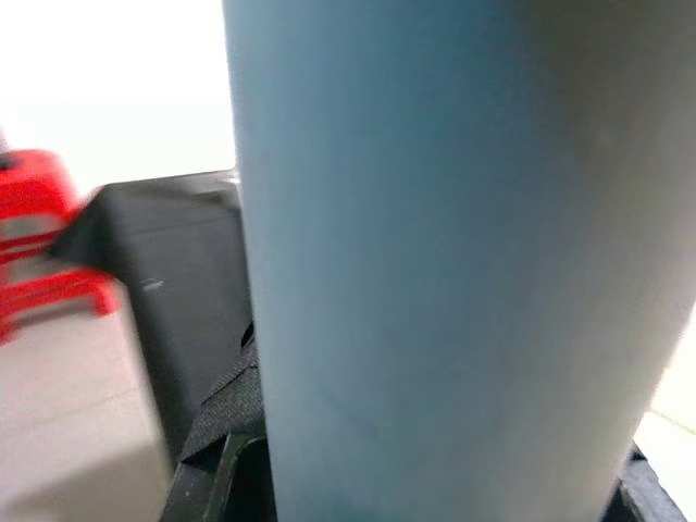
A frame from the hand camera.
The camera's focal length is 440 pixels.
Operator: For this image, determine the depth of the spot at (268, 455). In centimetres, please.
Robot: roughly 6.2 centimetres
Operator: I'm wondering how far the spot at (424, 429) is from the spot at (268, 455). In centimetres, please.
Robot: roughly 2.5 centimetres
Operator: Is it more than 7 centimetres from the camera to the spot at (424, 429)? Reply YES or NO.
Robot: NO
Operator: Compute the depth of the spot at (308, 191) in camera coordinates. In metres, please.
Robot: roughly 0.043 metres
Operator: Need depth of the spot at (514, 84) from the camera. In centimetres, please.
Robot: roughly 3.5 centimetres
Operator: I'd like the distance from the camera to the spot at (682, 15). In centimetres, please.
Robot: roughly 3.5 centimetres
